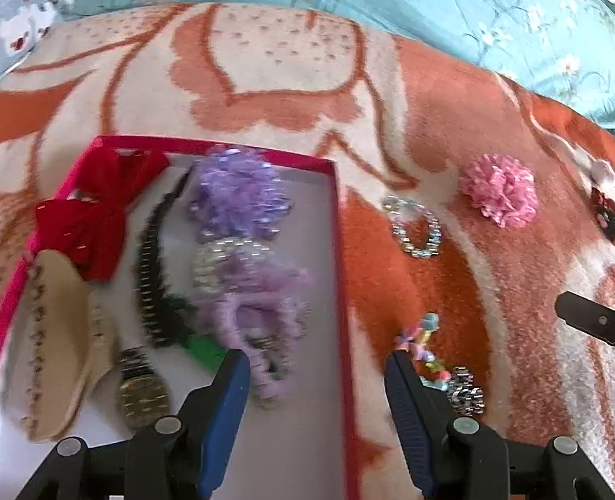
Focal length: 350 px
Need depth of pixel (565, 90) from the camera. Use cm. 52.3
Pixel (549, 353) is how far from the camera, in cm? 23.2
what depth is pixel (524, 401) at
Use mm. 207
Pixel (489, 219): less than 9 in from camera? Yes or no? no
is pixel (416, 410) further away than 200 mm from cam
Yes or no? no
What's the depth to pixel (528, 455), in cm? 6.3
